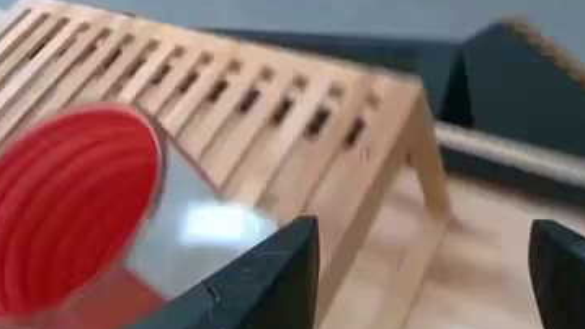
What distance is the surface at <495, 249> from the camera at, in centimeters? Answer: 41.0 cm
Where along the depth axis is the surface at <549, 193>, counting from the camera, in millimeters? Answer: 411 mm
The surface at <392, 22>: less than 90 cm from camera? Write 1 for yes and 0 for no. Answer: 0
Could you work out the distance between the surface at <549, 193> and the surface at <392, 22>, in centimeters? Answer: 162.7 cm
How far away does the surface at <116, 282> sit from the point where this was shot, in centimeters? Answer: 17.3 cm
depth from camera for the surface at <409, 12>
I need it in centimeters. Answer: 193.1 cm
